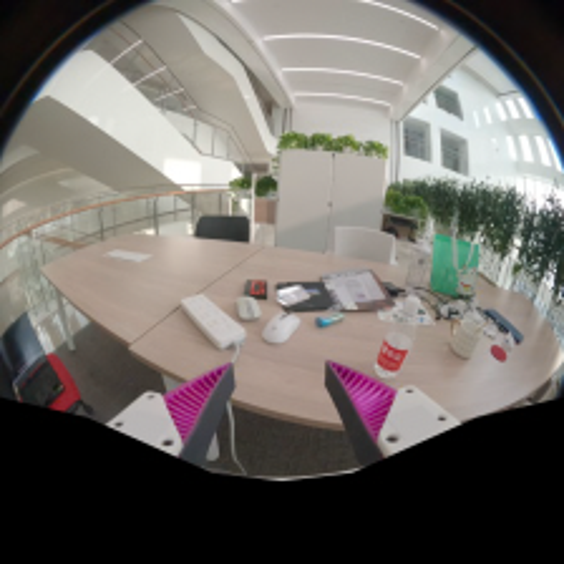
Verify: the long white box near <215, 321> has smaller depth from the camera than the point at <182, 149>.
yes
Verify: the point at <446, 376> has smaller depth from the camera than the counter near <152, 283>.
yes
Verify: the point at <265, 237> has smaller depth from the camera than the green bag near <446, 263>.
no
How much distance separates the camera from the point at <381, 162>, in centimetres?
247.3 centimetres
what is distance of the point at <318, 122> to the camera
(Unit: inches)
251.4 inches
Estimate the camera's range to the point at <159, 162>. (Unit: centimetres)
272.1 centimetres
